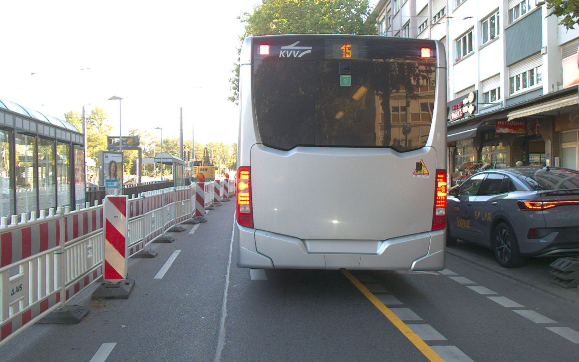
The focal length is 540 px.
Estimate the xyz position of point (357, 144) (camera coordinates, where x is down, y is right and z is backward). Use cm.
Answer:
(-40, 79, -625)

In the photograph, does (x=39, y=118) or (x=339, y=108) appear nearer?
(x=339, y=108)

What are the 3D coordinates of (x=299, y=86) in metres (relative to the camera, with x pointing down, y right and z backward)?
(-1.04, 0.11, -6.27)

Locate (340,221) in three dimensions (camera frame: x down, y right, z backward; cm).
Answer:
(44, 59, -625)

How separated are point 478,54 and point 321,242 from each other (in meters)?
22.9

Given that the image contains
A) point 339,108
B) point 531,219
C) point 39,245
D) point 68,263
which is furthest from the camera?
point 531,219

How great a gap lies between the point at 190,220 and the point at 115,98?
9.71 m

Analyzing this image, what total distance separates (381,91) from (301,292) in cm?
238

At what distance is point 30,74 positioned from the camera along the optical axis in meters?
22.6

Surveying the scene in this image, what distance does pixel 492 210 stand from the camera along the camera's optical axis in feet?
31.2

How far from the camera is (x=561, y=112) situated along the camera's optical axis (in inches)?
742

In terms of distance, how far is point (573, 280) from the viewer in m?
7.48

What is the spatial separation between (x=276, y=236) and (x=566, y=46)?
16.9 m

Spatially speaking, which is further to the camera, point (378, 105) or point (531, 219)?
point (531, 219)

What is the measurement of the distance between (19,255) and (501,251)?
298 inches

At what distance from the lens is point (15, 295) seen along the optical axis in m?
4.54

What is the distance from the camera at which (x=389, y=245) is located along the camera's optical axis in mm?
6258

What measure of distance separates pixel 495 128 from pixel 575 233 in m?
12.7

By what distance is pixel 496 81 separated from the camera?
24.7m

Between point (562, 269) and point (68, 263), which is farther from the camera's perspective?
point (562, 269)

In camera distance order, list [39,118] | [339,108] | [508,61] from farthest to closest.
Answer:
[508,61] → [39,118] → [339,108]

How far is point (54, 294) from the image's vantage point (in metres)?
5.45

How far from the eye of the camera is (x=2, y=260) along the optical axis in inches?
168
